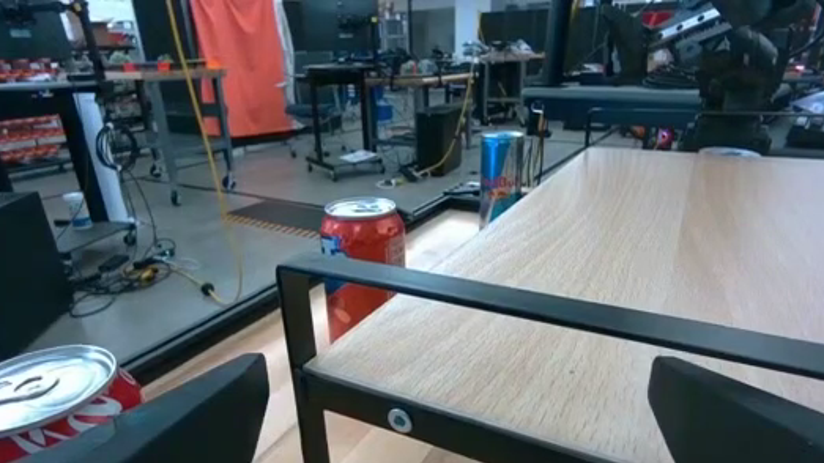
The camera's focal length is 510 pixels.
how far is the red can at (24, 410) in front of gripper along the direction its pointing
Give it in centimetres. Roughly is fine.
5 centimetres
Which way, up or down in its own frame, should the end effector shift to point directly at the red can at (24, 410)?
down
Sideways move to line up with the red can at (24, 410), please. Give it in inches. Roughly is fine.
left: 6 inches
